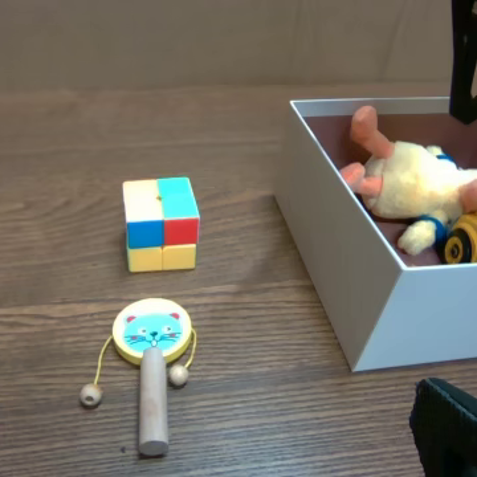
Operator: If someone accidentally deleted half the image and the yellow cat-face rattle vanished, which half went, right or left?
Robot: left
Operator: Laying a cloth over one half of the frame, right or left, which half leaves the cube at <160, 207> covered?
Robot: left
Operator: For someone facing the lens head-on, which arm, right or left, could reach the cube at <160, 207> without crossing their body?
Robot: right
